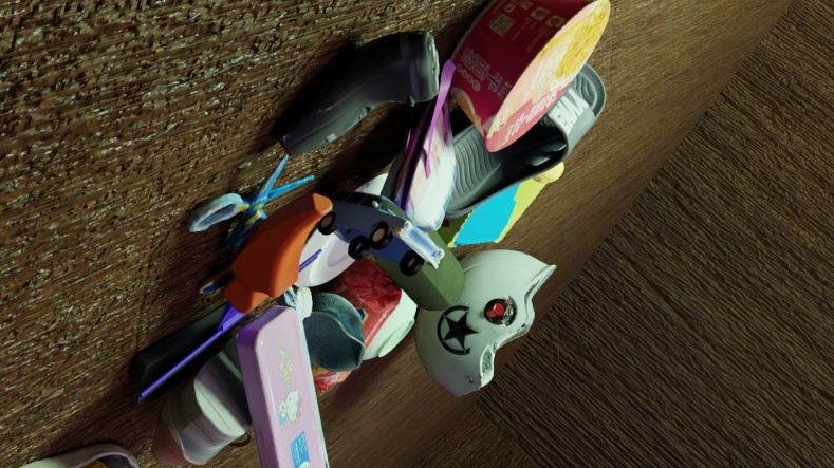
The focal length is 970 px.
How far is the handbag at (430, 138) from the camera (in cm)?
91.0
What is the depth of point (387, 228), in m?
0.846
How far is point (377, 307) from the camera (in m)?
1.115
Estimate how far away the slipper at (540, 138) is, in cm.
104.8
